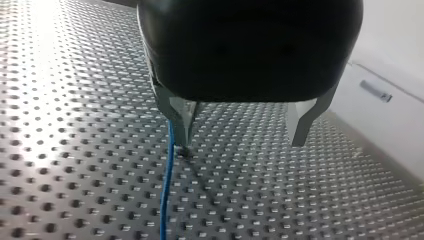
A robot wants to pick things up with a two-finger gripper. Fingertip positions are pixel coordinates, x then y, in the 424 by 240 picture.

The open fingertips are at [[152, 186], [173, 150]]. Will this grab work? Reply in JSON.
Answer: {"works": true}

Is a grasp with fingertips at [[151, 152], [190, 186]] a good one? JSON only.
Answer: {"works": false, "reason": "slips"}

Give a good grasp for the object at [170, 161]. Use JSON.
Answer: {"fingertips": [[156, 156], [183, 160]]}

